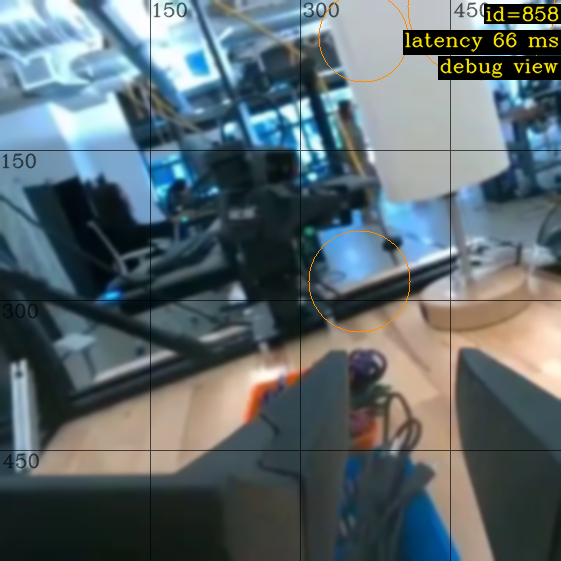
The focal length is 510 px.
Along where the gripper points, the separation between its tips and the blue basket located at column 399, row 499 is twelve centimetres.
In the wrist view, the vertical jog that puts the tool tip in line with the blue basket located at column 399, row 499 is fifteen centimetres down.
